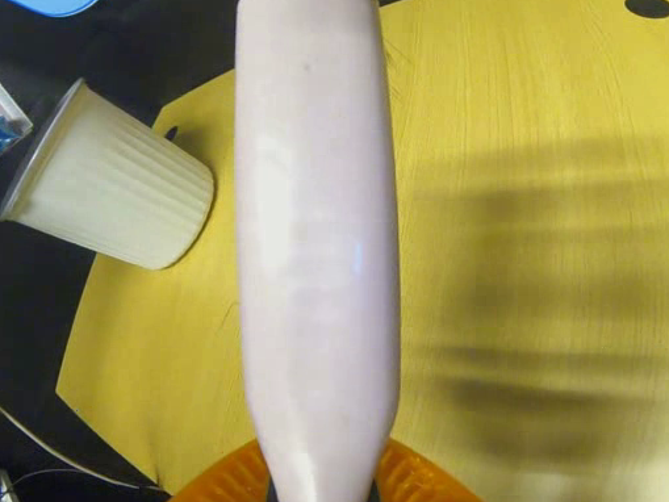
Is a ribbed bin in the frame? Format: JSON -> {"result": true}
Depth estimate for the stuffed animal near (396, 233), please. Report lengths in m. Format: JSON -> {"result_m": null}
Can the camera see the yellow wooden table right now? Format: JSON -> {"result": true}
